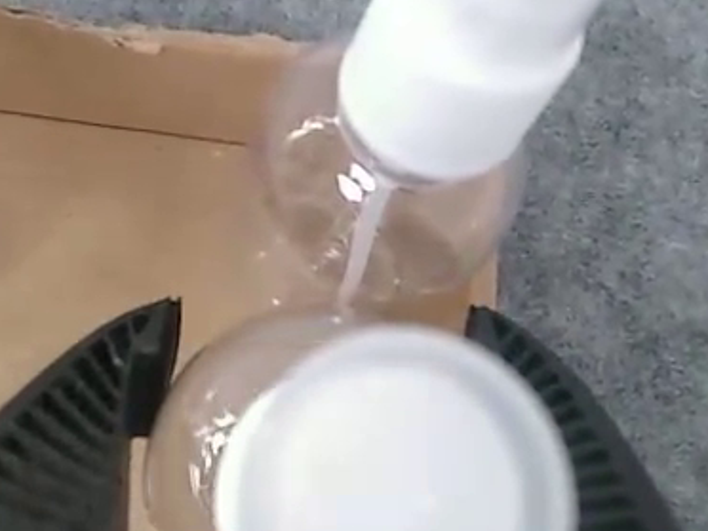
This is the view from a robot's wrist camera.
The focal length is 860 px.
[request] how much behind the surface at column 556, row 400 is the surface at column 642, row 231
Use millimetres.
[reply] approx. 146 mm
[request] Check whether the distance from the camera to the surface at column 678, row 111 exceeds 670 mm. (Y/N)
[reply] N
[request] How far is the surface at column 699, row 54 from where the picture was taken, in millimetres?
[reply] approx. 276 mm
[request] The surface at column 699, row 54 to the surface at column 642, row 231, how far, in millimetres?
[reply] approx. 64 mm
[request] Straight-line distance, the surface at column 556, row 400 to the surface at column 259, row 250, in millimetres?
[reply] approx. 140 mm
